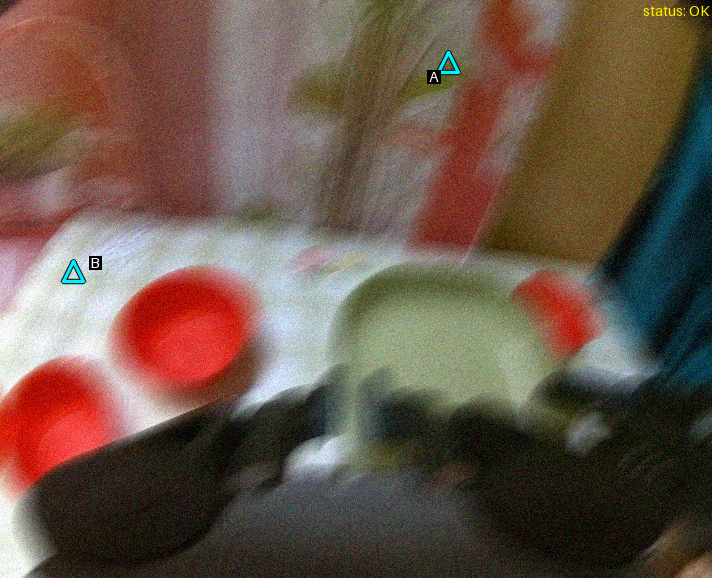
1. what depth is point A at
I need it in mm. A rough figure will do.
274 mm.
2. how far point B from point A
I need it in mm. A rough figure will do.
475 mm.
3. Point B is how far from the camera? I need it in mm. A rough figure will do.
279 mm.
